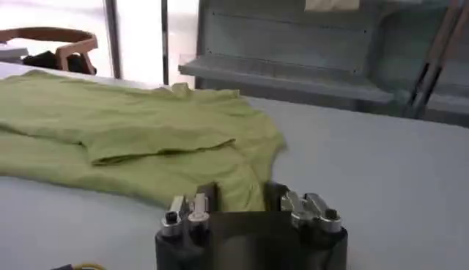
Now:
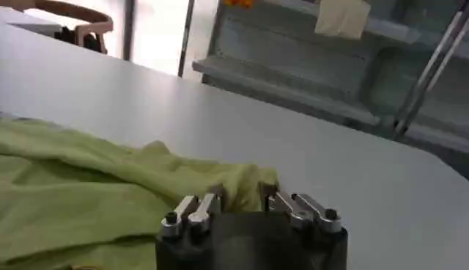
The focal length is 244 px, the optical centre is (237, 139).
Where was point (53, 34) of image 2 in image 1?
[20, 60]
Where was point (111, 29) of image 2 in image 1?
[96, 46]
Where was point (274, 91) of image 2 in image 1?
[270, 83]
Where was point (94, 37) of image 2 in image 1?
[79, 57]
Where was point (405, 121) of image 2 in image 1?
[424, 93]
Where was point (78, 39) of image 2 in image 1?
[61, 62]
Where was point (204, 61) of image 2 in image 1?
[192, 63]
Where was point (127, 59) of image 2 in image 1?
[118, 74]
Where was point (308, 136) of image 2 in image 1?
[308, 135]
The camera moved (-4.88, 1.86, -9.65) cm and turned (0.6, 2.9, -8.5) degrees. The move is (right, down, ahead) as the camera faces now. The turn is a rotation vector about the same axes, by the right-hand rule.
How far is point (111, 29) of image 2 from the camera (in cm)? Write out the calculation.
Match in image 1: (96, 46)
Lens distortion: small
Without the rotation = (96, 46) rotated by (-0.6, -2.9, 8.5) degrees = (95, 25)
Disparity in x = 95 − 111 = -16 px
Pixels from centre = 95 − 237 = -142 px
Depth = (focal length × move right − pixels from centre × move ahead) / disparity = (244 × (-4.88) − (-142) × (-9.65)) / (-16) = (-1190.72 − 1370.3) / (-16) = -2561.02 / (-16) = 160.1 cm
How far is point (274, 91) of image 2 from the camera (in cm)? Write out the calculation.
Match in image 1: (270, 83)
Lens distortion: small
Without the rotation = (270, 83) rotated by (-0.6, -2.9, 8.5) degrees = (265, 91)
Disparity in x = 265 − 274 = -9 px, too small to triangulate
Depth by eye ≈ 111.6 cm
